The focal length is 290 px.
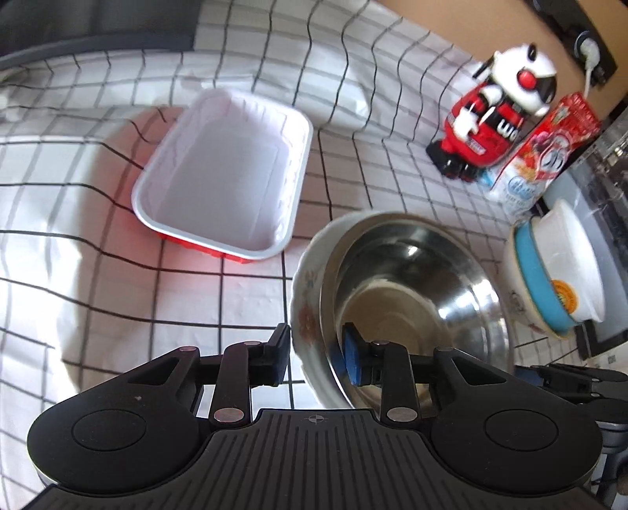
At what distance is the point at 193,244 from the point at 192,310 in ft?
0.155

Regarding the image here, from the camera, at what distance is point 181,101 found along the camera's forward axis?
26.1cm

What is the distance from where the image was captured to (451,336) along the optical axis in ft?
0.696

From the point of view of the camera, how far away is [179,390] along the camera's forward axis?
66 mm

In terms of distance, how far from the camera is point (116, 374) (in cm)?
14.6

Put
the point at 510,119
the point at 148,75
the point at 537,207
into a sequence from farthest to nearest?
the point at 537,207, the point at 510,119, the point at 148,75

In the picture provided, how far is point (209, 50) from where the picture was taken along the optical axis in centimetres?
25.5

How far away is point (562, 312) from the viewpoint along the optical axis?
0.681ft

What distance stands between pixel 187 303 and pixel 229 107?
0.197 m

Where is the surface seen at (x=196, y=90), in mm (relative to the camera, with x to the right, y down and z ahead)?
(-129, -181, 264)

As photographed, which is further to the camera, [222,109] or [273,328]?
[222,109]

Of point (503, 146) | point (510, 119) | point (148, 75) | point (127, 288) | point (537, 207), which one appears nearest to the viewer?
point (127, 288)

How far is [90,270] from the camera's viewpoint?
0.489ft

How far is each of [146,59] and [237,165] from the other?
188mm

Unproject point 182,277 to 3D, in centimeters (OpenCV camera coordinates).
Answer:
(-9.6, 1.5, 19.8)

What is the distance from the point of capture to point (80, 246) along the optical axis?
0.472 feet

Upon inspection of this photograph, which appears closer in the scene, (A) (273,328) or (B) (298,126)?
(A) (273,328)

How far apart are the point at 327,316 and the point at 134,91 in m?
0.316

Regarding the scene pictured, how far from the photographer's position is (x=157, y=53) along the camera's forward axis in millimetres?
238

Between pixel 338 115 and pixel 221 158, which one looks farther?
pixel 338 115

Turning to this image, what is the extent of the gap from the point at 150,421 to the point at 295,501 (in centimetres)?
3.7

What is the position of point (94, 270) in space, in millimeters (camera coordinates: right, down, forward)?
(-144, 9, 152)

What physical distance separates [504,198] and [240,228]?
416 millimetres
